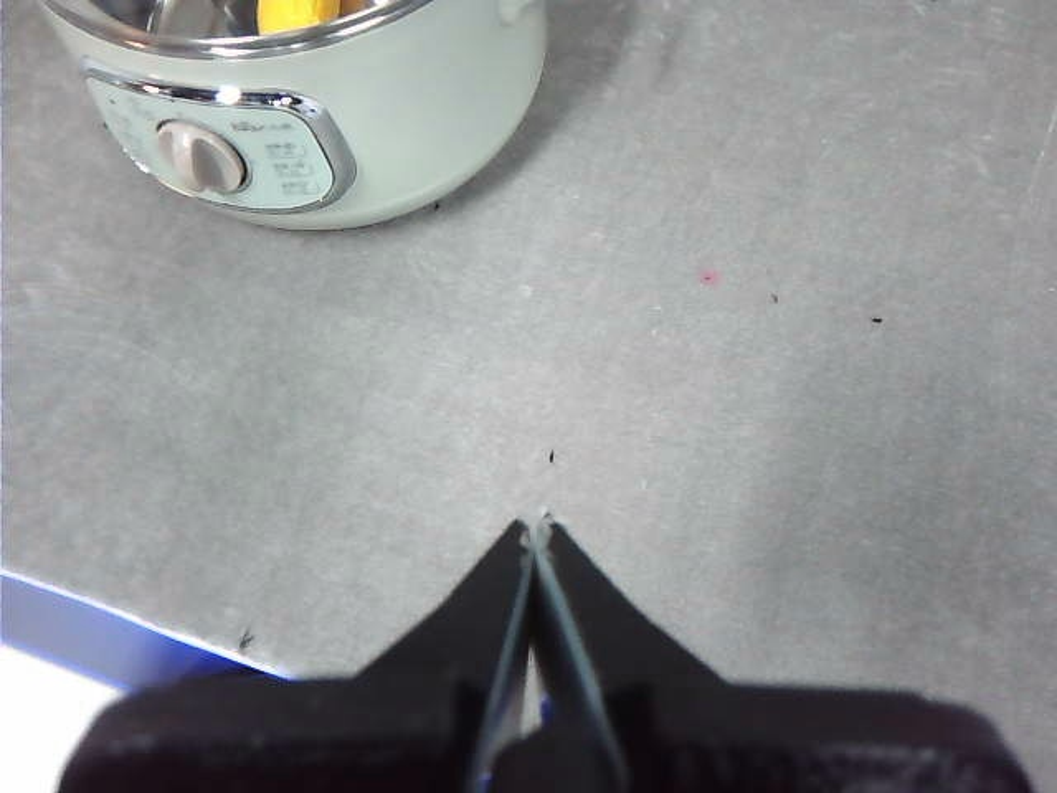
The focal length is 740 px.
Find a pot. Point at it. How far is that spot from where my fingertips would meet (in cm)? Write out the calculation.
Where the fingertips would meet: at (540, 537), depth ~ 13.4 cm
Pot: at (316, 108), depth ~ 31.9 cm
Forward = object depth - fingertip depth = 31.9 - 13.4 = 18.5 cm
Right of the fingertips ~ -9.6 cm
Down from the fingertips ~ -14.8 cm
Straight-line distance = sqrt(forward**2 + right**2 + down**2) = sqrt(18.5**2 + (-9.6)**2 + (-14.8)**2) = 25.6 cm
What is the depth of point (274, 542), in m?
0.357
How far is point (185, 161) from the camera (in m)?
0.335
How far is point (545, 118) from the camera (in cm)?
45.2
